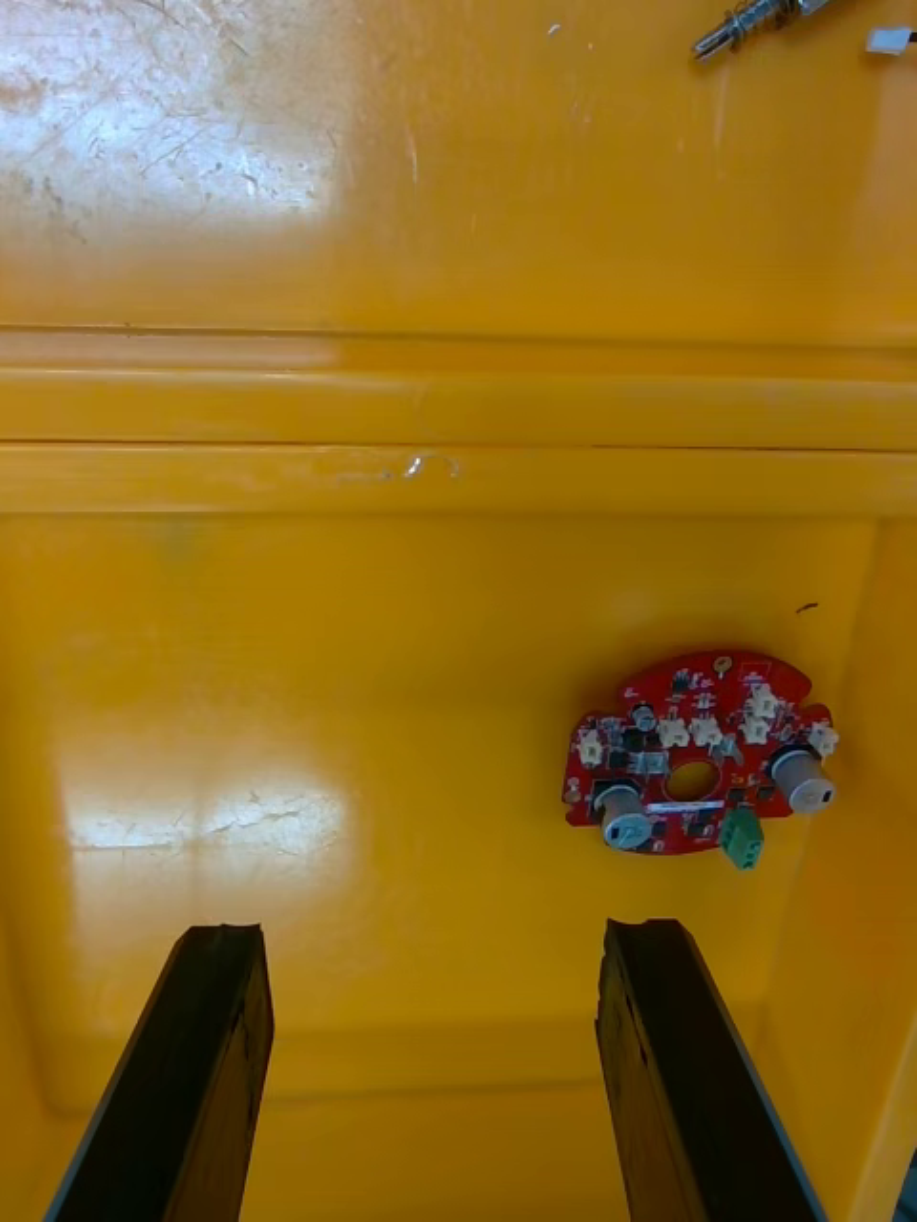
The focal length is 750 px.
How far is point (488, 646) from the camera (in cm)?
24.7
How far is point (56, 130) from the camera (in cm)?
18.9
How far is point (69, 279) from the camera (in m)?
0.201
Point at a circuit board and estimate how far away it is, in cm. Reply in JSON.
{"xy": [688, 745], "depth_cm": 25.3}
